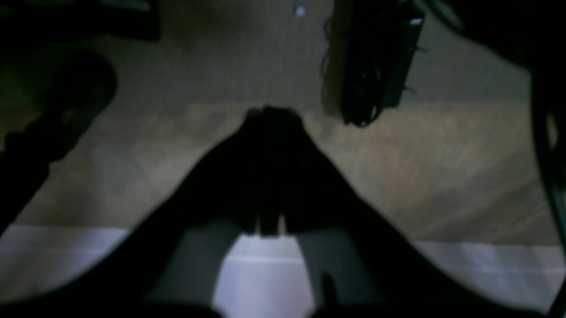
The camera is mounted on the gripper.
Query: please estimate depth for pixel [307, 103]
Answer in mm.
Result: 677 millimetres or so.
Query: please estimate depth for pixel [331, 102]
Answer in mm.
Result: 677 millimetres or so.
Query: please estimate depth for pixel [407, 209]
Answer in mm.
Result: 922 millimetres or so.
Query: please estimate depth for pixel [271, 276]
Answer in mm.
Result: 981 millimetres or so.
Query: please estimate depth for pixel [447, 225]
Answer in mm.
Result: 972 millimetres or so.
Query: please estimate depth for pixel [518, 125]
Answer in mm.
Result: 719 millimetres or so.
